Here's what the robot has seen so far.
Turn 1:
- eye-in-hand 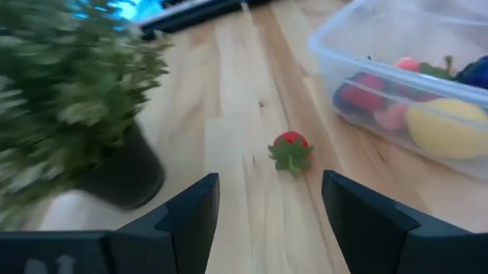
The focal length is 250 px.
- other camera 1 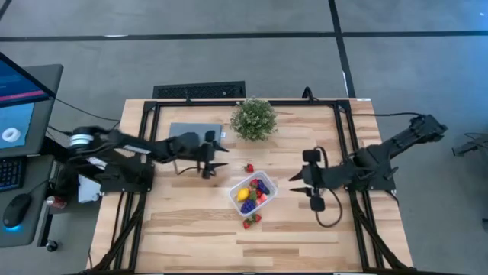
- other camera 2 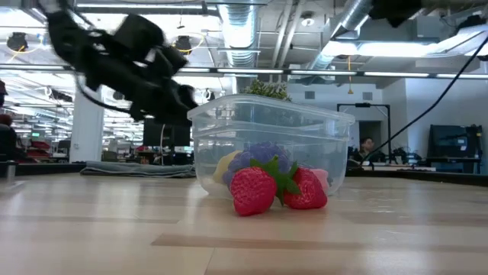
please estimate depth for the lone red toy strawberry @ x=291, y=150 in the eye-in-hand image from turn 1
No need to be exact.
Around 21 centimeters.
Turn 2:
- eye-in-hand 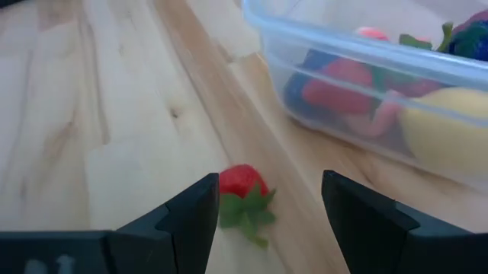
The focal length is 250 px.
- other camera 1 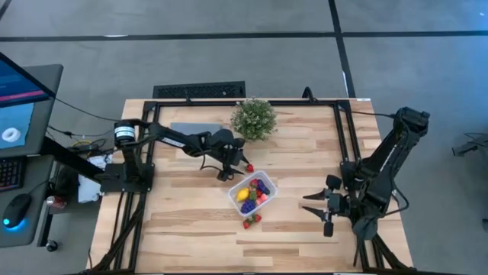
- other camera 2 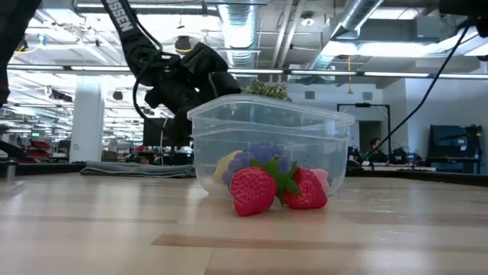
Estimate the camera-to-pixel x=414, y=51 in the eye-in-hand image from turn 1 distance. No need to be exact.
Close to 24 centimeters.
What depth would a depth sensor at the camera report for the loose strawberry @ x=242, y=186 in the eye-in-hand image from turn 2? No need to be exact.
Approximately 12 centimeters.
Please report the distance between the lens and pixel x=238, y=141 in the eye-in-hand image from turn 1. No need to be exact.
Roughly 27 centimeters.
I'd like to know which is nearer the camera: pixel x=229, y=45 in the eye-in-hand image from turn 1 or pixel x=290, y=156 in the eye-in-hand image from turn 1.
Pretty sure it's pixel x=290, y=156 in the eye-in-hand image from turn 1.
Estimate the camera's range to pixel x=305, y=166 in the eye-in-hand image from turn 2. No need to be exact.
Roughly 15 centimeters.
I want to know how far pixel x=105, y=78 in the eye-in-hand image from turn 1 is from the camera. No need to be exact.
The camera is 13 centimeters from pixel x=105, y=78 in the eye-in-hand image from turn 1.
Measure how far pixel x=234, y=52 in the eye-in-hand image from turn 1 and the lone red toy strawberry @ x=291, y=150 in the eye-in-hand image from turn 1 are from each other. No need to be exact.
roughly 26 centimeters
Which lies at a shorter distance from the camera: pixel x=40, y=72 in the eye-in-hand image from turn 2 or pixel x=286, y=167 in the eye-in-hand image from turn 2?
I'd say pixel x=286, y=167 in the eye-in-hand image from turn 2.
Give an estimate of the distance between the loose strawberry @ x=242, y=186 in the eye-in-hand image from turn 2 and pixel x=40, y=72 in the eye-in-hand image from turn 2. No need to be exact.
Around 26 centimeters.
